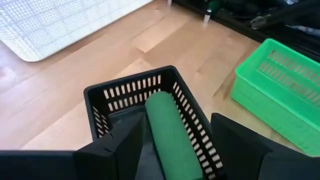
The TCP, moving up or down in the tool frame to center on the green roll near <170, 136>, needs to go 55 mm down.
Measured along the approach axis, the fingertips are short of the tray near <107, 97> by 90 mm.
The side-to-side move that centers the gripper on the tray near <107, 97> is 77 mm left.
